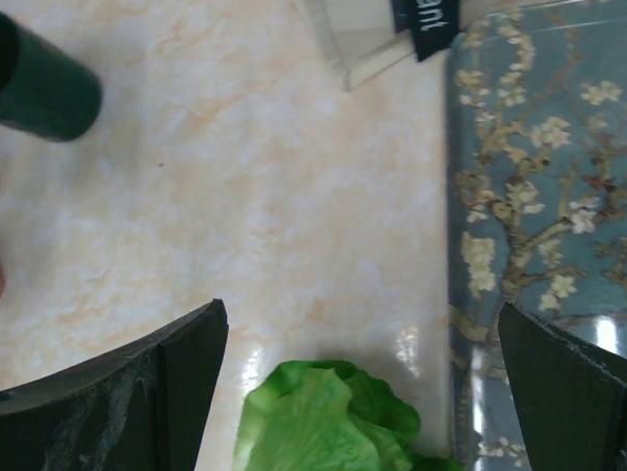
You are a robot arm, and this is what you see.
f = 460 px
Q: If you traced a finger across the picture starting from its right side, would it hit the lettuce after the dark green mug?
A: no
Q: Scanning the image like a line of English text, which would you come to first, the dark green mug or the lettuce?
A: the dark green mug
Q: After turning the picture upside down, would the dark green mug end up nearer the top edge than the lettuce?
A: no
